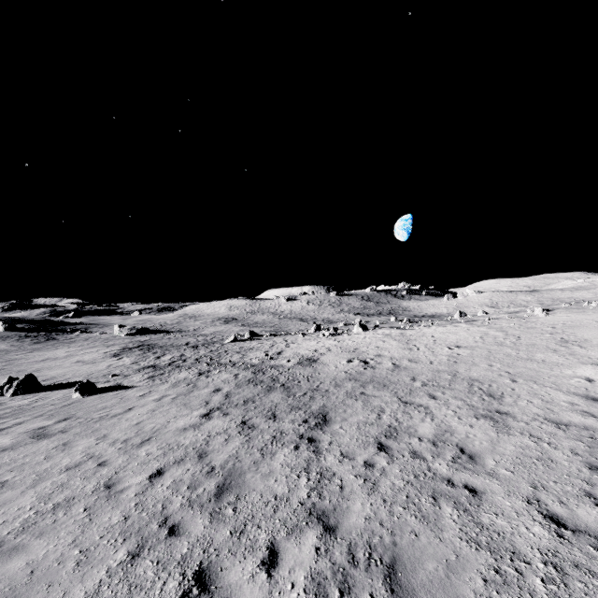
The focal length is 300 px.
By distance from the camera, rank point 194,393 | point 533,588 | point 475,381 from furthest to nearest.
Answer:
point 194,393 → point 475,381 → point 533,588

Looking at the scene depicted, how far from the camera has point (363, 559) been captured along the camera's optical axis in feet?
15.3

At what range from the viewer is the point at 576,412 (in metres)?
8.48

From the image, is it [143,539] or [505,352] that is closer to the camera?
[143,539]

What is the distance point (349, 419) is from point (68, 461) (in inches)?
332

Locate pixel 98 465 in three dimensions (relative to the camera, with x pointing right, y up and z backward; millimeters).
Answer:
(-5467, -4550, -8156)

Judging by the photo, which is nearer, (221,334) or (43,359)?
(43,359)

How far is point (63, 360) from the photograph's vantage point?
32.8 metres

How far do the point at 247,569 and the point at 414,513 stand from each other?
3.07m

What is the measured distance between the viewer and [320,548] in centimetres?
492

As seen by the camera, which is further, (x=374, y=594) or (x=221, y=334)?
(x=221, y=334)

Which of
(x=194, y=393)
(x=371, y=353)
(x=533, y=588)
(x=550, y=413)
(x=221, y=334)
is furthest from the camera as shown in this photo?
(x=221, y=334)

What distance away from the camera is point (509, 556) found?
4.50m

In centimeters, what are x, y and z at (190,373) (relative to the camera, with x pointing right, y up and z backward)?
(-737, -503, -2023)

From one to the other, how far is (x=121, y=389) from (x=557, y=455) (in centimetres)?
1946

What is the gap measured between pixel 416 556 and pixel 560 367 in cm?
1133

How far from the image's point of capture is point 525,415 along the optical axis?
8.76 m

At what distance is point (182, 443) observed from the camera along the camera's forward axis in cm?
912

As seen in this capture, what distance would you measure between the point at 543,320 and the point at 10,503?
26.4 meters

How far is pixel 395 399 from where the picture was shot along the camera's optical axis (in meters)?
11.2

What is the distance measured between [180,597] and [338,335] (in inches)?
1154

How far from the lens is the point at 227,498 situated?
20.9 ft

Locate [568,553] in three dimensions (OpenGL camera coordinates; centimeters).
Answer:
(399, -377, -443)
